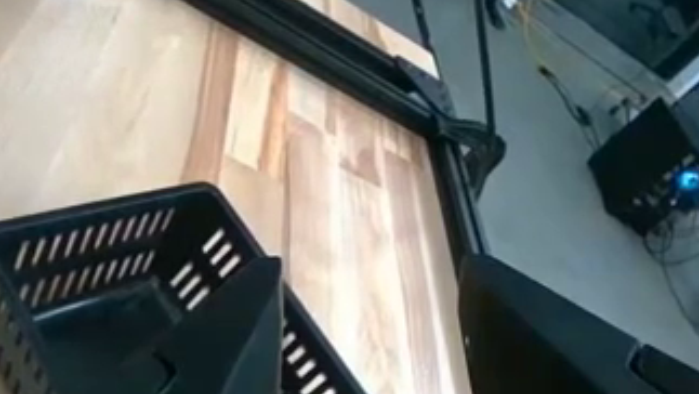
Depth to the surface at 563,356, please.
75 mm
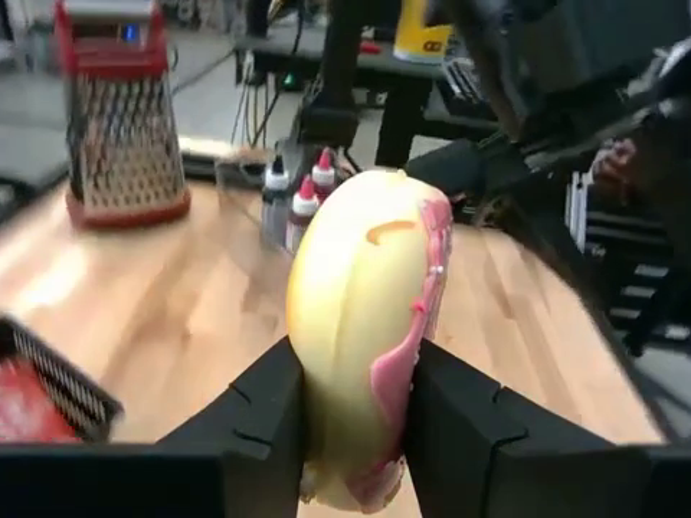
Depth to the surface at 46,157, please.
2617 mm
